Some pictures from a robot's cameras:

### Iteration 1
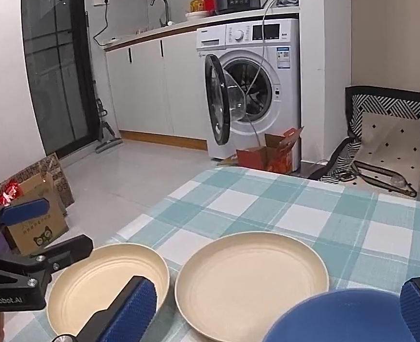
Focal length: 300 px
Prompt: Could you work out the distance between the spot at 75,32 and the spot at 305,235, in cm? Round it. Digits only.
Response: 260

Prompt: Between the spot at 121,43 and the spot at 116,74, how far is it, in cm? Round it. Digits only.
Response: 30

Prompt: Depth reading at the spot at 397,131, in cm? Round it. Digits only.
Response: 161


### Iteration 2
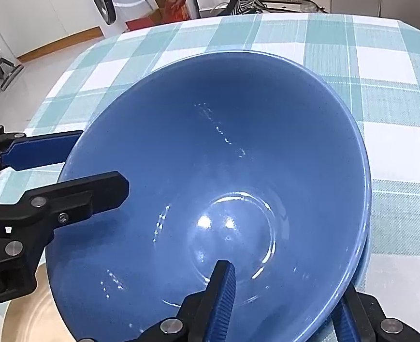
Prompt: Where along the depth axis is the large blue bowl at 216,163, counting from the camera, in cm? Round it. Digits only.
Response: 20

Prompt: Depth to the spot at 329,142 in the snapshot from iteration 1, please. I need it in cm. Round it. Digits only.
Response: 152

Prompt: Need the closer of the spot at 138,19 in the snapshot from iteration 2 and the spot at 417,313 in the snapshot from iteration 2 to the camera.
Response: spot at 417,313 in the snapshot from iteration 2

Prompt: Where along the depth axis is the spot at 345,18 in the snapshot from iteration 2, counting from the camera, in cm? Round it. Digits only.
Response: 40

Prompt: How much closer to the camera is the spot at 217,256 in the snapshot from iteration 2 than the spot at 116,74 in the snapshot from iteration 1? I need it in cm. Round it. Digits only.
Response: 229

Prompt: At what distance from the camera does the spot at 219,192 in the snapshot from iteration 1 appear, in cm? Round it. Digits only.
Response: 61

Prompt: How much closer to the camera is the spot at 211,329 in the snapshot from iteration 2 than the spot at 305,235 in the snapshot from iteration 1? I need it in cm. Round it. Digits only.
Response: 36

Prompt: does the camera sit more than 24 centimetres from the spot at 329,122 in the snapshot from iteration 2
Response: no

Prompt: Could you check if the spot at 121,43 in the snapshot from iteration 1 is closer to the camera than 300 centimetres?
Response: yes

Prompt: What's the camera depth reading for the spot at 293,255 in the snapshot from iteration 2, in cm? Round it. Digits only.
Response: 15

